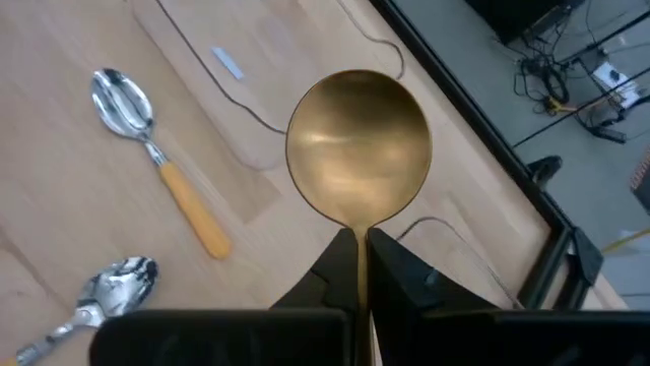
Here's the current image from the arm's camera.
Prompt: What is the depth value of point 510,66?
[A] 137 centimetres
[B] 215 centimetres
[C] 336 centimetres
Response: B

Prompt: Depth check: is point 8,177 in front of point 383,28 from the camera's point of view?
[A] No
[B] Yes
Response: B

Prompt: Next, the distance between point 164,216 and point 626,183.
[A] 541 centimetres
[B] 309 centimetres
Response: B

